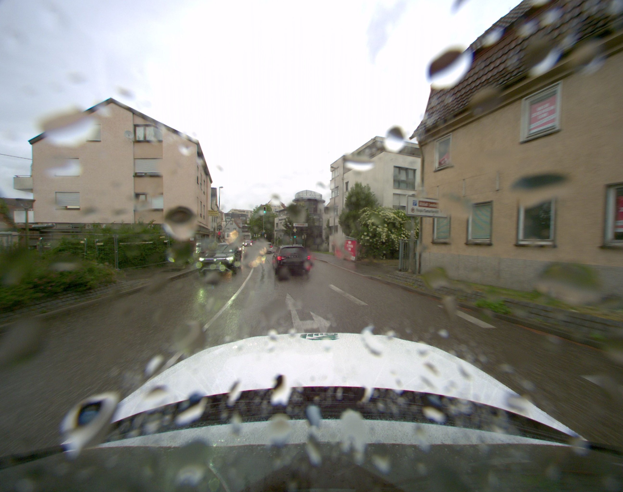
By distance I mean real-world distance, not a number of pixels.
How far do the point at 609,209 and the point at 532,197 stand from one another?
1618 mm

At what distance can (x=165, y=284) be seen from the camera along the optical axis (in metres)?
9.55

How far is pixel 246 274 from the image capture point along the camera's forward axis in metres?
12.0

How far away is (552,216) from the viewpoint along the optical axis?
6640 mm

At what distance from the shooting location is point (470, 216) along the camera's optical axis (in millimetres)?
9759

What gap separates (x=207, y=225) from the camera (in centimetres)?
2771

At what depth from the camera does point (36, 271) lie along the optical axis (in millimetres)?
5569

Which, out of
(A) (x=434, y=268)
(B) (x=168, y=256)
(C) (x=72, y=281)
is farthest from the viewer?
(B) (x=168, y=256)

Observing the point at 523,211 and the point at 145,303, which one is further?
the point at 523,211

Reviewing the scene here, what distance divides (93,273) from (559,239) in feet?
43.9

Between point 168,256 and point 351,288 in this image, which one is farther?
point 168,256

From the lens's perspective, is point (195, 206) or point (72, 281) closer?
point (72, 281)

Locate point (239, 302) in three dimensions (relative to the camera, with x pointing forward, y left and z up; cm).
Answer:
(633, 207, -154)

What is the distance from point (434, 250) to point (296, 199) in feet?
176

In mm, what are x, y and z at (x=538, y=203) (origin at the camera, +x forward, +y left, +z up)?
(7890, -7534, 1380)

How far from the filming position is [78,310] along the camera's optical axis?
19.1 ft

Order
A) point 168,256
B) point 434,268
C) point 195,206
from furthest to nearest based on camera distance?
1. point 195,206
2. point 168,256
3. point 434,268

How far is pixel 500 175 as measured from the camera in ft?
25.8

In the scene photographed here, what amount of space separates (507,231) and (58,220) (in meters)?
29.7

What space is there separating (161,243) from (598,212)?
19579mm

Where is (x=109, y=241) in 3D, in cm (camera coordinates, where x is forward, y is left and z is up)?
(1376, 1220, 16)

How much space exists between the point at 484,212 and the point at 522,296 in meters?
6.06

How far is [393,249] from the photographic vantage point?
20.5 m
